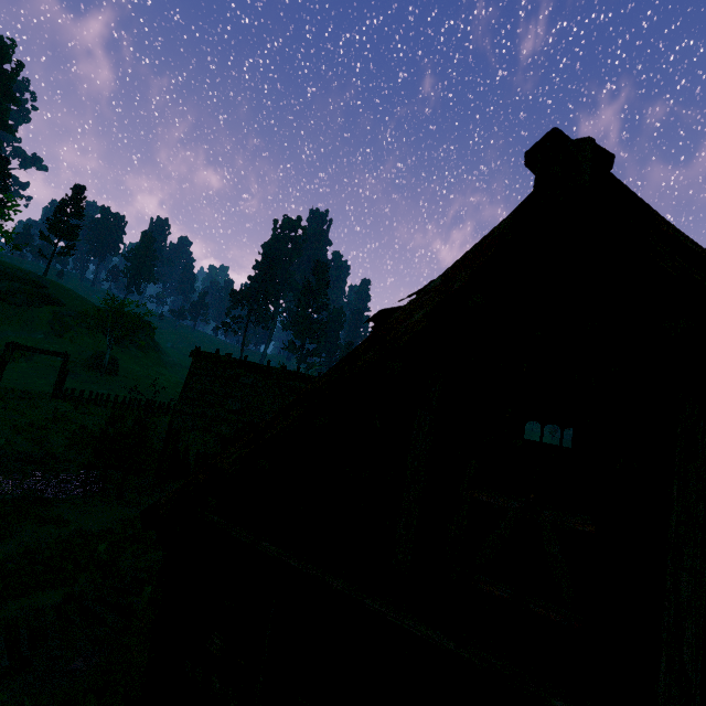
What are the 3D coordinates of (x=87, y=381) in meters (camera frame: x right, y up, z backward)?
(-30.39, -3.22, -40.44)

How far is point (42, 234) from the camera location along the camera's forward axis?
55.1m

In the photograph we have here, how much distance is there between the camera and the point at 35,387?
3130 centimetres

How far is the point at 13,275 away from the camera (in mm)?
49469

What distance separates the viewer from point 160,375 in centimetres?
5528

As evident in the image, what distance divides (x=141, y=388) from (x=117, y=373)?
15.9 feet

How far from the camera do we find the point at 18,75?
64.8 meters

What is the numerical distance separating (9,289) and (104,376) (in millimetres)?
19853

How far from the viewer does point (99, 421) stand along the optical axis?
91.1ft

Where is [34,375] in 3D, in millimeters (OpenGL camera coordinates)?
(-33104, -2352, -36719)

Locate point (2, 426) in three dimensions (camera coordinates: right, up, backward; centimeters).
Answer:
(-2200, -461, -2217)

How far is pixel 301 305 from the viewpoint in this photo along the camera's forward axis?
77.2 meters

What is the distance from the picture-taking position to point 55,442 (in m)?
22.8

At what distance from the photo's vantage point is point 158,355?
206ft
